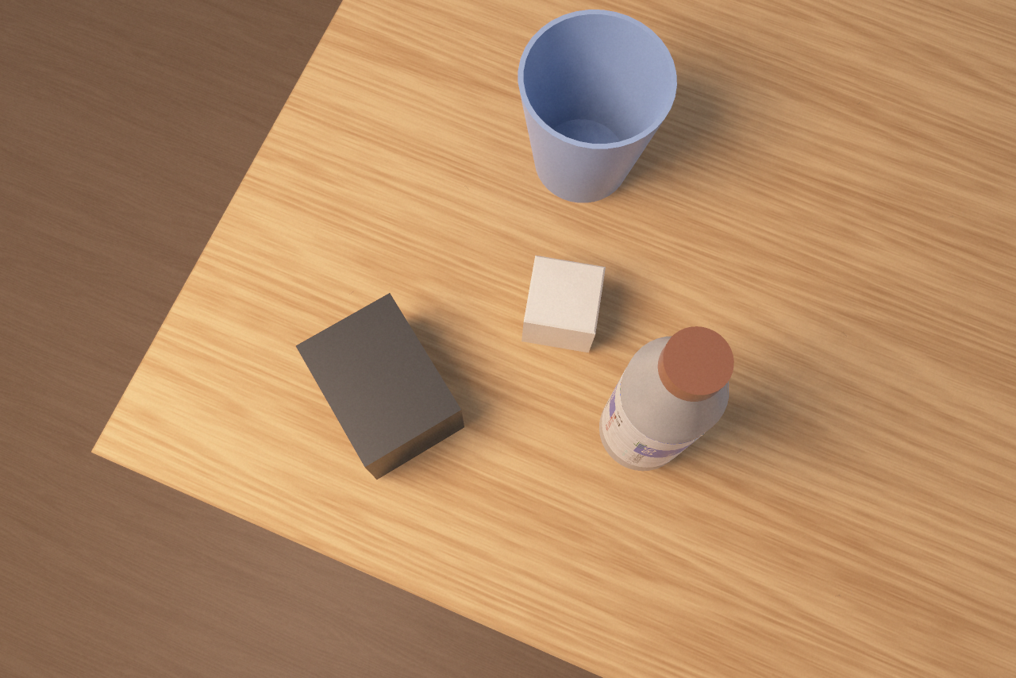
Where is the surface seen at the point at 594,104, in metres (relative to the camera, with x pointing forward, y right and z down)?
(0.561, 0.054, -0.148)

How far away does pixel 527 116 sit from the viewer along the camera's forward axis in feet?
1.596

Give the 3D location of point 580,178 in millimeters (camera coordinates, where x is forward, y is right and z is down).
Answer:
(518, 42, -93)

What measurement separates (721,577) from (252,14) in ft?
3.975

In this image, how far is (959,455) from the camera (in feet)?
1.709

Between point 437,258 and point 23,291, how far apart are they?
0.950 metres

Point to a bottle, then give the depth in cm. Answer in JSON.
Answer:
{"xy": [667, 398], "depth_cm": 39.3}

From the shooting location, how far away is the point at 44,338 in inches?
48.65

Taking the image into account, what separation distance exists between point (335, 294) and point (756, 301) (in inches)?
10.16

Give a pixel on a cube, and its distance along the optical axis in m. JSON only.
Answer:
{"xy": [563, 304], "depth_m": 0.501}

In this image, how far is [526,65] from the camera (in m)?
0.489

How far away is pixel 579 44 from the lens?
0.514 metres

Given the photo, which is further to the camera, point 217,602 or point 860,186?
point 217,602

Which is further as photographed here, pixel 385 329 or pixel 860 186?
pixel 860 186

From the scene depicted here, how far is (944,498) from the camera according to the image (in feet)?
1.685

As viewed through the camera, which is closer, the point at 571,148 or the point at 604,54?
the point at 571,148

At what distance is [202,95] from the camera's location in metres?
1.347

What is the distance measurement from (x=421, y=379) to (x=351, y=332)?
1.85 inches

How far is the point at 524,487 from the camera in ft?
1.681
